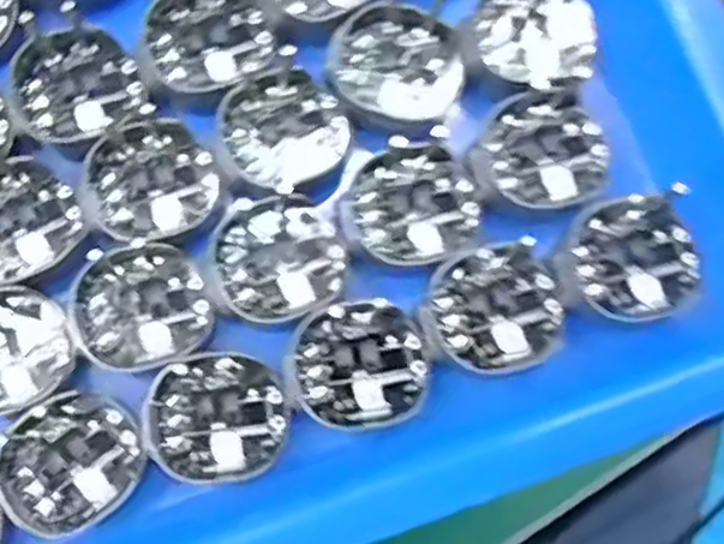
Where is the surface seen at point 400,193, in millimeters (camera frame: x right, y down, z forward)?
(8, -17, 176)

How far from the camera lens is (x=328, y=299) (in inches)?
6.70

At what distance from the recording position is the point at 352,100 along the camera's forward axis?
17.9 centimetres

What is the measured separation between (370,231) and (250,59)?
4.6 centimetres

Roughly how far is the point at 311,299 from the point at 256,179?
0.03 m

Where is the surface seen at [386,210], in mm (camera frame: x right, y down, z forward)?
(5, -13, 175)

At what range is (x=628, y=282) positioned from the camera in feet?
0.58

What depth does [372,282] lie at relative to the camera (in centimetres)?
17.2

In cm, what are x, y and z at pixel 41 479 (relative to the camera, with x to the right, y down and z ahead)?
(-6.4, 4.1, 15.9)

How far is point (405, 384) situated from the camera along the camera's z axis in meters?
0.17

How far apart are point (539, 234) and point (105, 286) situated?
0.299 feet

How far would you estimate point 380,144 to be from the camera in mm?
178

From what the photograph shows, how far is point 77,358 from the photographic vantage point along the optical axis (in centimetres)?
16.4

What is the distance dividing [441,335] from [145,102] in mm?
80

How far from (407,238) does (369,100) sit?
0.104 feet

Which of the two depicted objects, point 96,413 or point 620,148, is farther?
point 620,148

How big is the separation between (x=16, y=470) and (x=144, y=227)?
0.06m

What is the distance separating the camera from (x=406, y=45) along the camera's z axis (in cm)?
18.0

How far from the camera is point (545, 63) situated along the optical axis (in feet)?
0.60
